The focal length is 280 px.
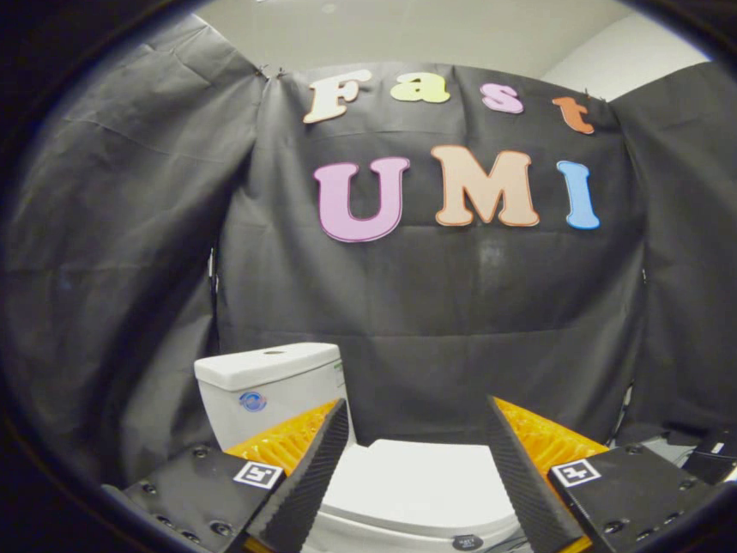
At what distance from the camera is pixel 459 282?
2.563ft

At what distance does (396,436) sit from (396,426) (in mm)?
47

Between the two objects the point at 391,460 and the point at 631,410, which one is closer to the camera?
the point at 391,460

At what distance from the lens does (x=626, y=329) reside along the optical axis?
2.291 feet

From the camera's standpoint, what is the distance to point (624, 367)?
27.18 inches

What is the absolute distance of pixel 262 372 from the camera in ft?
1.400

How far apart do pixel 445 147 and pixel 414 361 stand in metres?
0.768

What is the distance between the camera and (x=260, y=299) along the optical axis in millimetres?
843

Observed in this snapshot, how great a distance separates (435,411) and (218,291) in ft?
2.685

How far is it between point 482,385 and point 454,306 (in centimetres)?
30.8

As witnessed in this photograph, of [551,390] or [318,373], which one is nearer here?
[318,373]

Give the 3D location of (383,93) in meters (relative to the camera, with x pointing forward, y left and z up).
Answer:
(0.841, -0.009, 0.789)

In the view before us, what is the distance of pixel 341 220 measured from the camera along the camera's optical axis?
838 millimetres

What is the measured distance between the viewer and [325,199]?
852 millimetres

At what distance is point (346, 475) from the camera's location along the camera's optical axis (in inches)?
16.64

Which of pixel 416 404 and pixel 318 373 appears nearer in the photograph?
pixel 318 373

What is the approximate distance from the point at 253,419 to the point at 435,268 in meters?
0.638

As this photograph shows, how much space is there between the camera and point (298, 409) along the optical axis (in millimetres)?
477

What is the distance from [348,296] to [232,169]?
63.5 cm

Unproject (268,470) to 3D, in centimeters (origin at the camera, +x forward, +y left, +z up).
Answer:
(6.6, 3.7, -6.9)

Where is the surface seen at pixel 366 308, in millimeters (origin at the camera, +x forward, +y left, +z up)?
(822, 7, -108)
